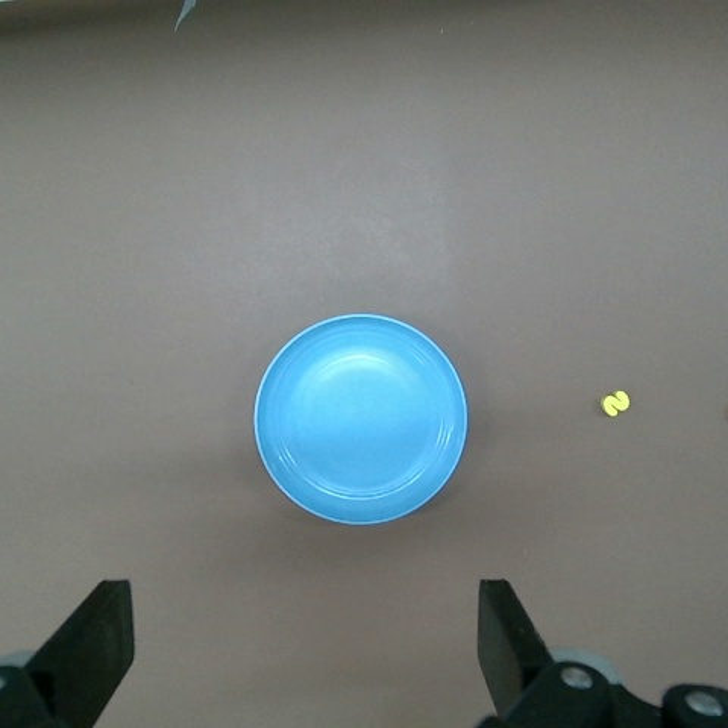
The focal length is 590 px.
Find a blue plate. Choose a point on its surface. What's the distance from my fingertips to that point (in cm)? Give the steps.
Where the fingertips would meet: at (307, 592), depth ≈ 16.4 cm
Blue plate: at (361, 410), depth ≈ 56.4 cm
Forward = object depth − fingertip depth = 56.4 − 16.4 = 40.0 cm
Right of the fingertips ≈ 2.7 cm
Down from the fingertips ≈ -2.4 cm
Distance = √(forward² + right² + down²) = √(40.0² + 2.7² + (-2.4)²) = 40.2 cm
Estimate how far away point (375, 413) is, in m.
0.56
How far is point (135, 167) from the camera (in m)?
0.55
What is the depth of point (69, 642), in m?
0.12
